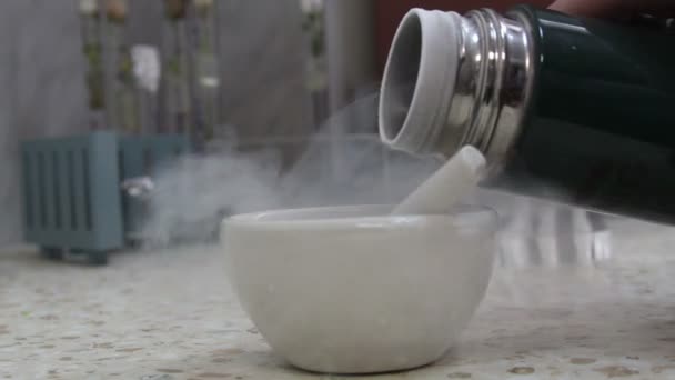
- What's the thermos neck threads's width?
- about 6.4 centimetres
